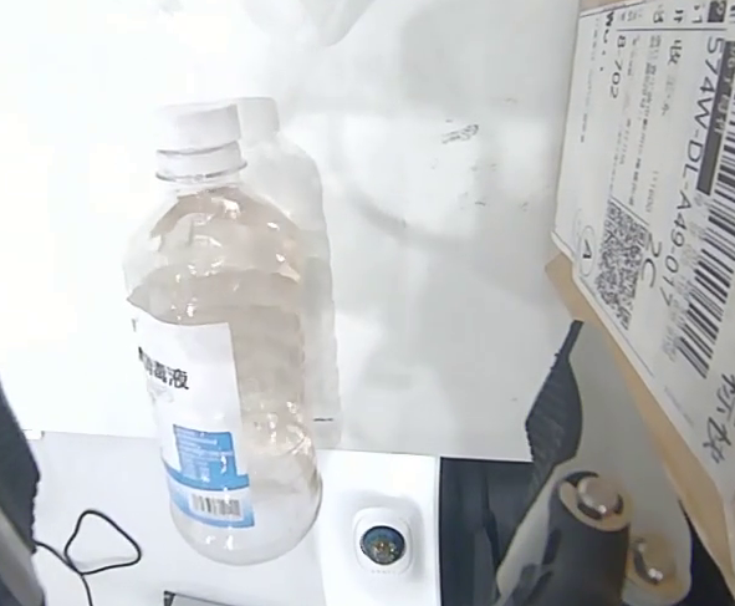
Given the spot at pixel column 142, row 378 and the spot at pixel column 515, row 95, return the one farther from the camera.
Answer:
The spot at pixel column 142, row 378
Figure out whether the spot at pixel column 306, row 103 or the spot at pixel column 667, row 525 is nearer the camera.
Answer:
The spot at pixel column 667, row 525
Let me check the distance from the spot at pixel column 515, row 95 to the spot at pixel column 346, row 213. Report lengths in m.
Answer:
0.074 metres
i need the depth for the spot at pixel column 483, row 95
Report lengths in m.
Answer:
0.220 metres
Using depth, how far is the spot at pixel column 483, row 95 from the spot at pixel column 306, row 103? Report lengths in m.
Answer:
0.064 metres
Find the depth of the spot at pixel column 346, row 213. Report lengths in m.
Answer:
0.241 metres
